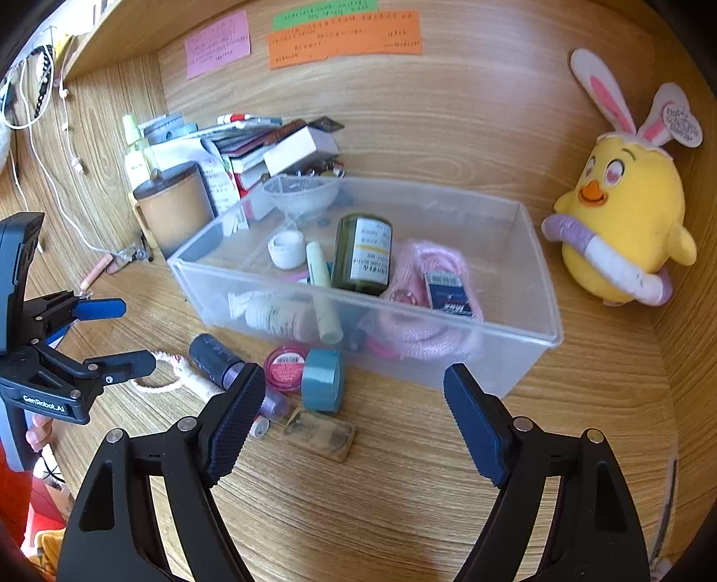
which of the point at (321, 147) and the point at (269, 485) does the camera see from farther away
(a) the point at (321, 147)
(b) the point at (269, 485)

(a)

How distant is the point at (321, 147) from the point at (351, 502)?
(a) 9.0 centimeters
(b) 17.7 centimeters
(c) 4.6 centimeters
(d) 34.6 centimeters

(d)

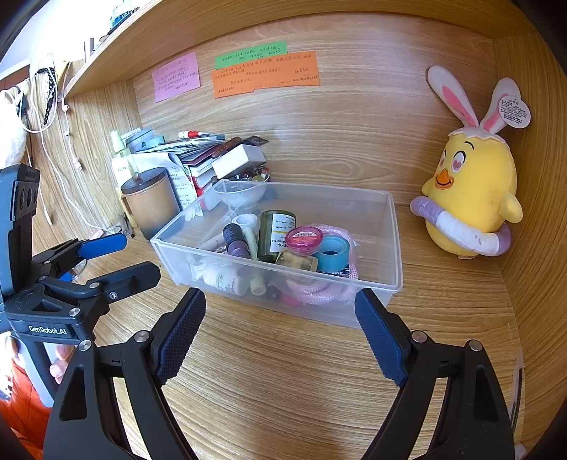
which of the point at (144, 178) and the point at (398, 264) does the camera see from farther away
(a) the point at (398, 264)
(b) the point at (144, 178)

(b)

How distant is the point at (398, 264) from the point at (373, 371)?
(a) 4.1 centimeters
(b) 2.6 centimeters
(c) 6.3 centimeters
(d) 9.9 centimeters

(d)

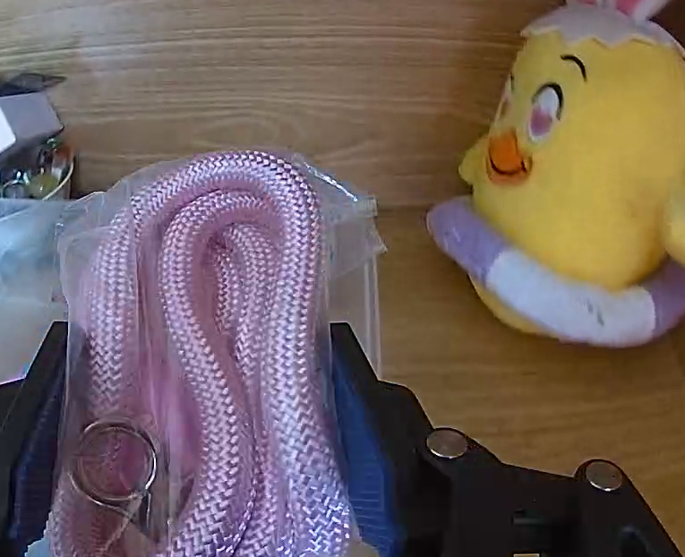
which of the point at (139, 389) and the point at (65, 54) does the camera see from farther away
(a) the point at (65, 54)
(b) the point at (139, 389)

(a)

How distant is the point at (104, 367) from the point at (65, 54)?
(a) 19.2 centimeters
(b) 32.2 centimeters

(b)

